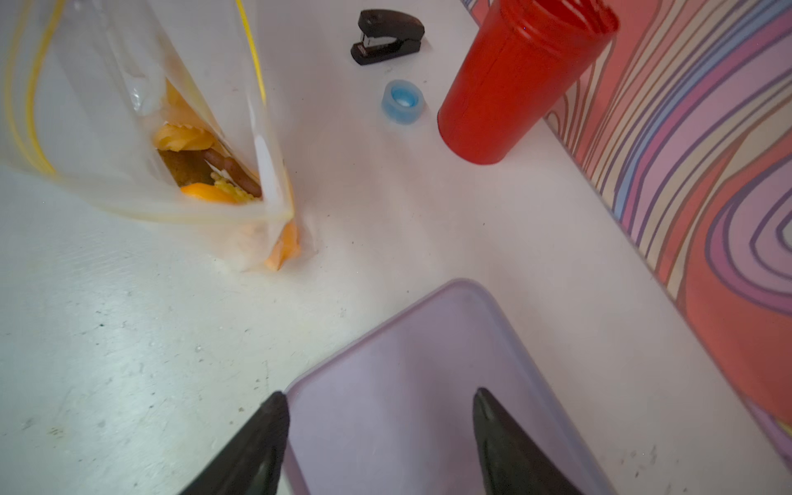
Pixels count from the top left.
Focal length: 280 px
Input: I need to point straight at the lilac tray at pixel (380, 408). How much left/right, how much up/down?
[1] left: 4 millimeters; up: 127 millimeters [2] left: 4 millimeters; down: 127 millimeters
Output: 2
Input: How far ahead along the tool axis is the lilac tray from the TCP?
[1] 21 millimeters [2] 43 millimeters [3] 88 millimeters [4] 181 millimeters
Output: 3
